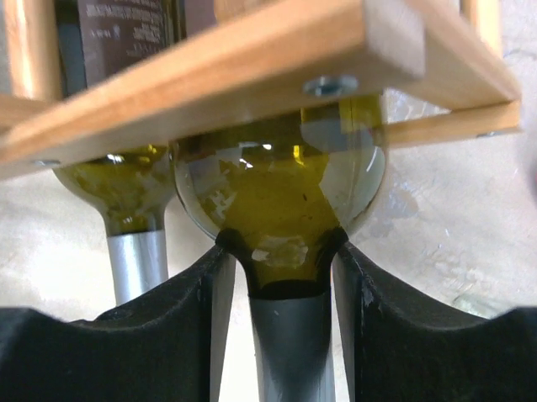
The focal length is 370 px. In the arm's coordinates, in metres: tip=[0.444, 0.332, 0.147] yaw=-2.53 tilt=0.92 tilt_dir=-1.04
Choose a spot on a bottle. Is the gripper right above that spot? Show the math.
Bottle: at (114, 31)
Where the gripper would land: (283, 245)
Gap right in the picture: about -0.071 m
Gap up in the picture: about 0.090 m
Picture right, in the arm's axes = (cos(yaw), sin(yaw)) = (cos(-2.53), sin(-2.53)) = (-0.819, -0.574)
Picture up, in the arm's axes = (-sin(yaw), cos(yaw)) = (0.574, -0.819)
Move = gap right * picture right + gap up * picture up = -0.071 * (-0.819, -0.574) + 0.090 * (0.574, -0.819) = (0.110, -0.033) m
Goal = tip + move = (0.444, 0.332) + (0.110, -0.033) = (0.554, 0.299) m
Length of the move = sqrt(0.110^2 + (-0.033)^2) = 0.115 m
Lined up (within 0.02 m)? 0.115 >= 0.02, so no
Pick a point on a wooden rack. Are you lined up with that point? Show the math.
Wooden rack: at (406, 45)
Where the gripper would land: (283, 245)
Gap right in the picture: about 0.005 m
Gap up in the picture: about 0.033 m
Picture right, in the arm's axes = (cos(yaw), sin(yaw)) = (cos(-2.53), sin(-2.53)) = (-0.819, -0.574)
Picture up, in the arm's axes = (-sin(yaw), cos(yaw)) = (0.574, -0.819)
Move = gap right * picture right + gap up * picture up = 0.005 * (-0.819, -0.574) + 0.033 * (0.574, -0.819) = (0.015, -0.030) m
Goal = tip + move = (0.444, 0.332) + (0.015, -0.030) = (0.459, 0.302) m
Length of the move = sqrt(0.015^2 + (-0.030)^2) = 0.034 m
Lined up (within 0.02 m)? 0.034 >= 0.02, so no
